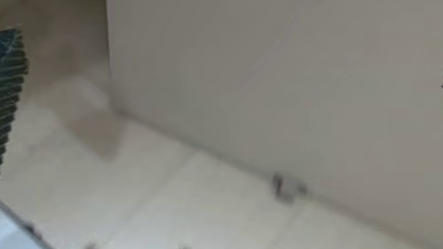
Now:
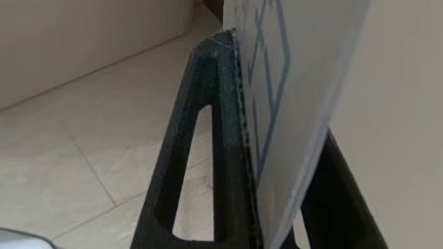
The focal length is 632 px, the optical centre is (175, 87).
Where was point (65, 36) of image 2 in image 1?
out of view
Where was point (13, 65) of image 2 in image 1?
out of view
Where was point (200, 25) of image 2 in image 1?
out of view
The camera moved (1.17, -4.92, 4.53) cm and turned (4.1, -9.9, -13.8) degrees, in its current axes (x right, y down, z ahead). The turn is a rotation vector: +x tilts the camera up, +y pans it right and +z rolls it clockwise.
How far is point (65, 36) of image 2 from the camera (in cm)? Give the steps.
Same point in image 1: out of view, so can't triangulate
Estimated depth ~ 108.2 cm
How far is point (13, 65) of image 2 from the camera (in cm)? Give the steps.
Same point in image 1: out of view, so can't triangulate
Estimated depth ~ 106.4 cm
